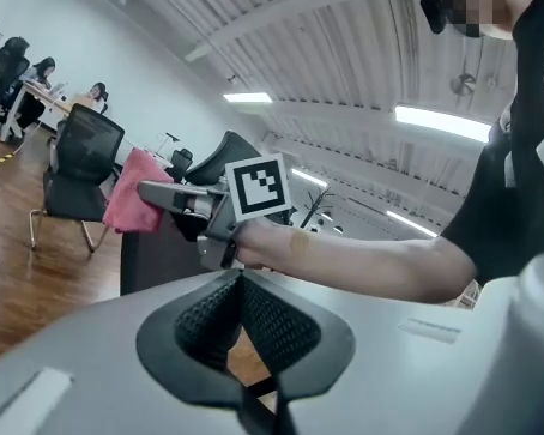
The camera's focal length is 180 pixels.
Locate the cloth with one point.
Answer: (134, 192)
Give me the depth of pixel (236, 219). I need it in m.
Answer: 0.19 meters.
